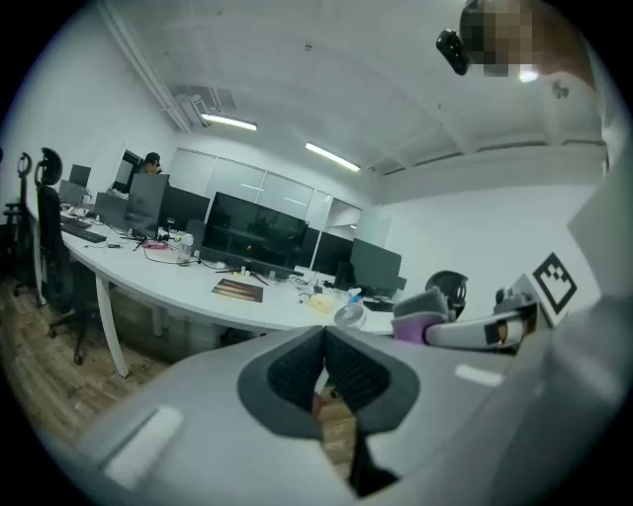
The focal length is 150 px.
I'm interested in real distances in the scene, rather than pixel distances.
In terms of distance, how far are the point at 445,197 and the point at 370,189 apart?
223.9 centimetres

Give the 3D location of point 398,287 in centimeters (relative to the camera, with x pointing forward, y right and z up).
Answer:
(149.2, 86.1, -37.7)

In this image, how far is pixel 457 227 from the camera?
1.938 m

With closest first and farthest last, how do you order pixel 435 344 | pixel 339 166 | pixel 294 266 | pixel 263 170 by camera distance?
pixel 435 344 < pixel 294 266 < pixel 263 170 < pixel 339 166

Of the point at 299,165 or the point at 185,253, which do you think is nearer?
the point at 185,253

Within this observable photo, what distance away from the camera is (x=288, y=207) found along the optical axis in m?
3.507

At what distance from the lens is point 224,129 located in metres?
2.655

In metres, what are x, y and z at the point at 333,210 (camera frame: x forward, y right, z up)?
(3.915, 0.400, 1.148)

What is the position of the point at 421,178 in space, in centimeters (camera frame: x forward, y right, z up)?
(282.1, 235.8, 170.5)

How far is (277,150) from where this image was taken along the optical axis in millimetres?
3172

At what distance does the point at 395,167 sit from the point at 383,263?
375.9cm

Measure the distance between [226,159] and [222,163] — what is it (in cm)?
13.2

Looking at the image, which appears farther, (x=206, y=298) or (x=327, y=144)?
(x=327, y=144)

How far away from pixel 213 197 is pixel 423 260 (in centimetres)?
459.2

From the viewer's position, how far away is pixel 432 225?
2.372 meters

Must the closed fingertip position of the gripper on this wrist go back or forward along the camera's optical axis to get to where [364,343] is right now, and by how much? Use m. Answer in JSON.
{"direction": "back", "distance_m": 0.035}

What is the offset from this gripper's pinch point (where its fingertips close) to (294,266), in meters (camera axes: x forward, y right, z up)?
(0.916, -0.180, -0.043)

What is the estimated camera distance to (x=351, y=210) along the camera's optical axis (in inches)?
160.39

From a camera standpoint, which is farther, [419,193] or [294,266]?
[419,193]

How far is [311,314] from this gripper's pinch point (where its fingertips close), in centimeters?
64.4

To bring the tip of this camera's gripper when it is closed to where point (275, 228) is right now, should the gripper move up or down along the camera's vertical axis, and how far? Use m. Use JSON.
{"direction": "up", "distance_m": 0.209}

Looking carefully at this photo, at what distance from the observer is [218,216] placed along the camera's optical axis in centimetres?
81.4

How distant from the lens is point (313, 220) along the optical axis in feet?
12.335

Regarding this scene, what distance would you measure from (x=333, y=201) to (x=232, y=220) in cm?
338.1

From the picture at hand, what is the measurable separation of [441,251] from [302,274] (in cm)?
237.0

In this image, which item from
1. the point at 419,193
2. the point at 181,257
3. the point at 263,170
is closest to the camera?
the point at 181,257

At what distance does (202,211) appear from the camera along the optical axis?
1246 mm
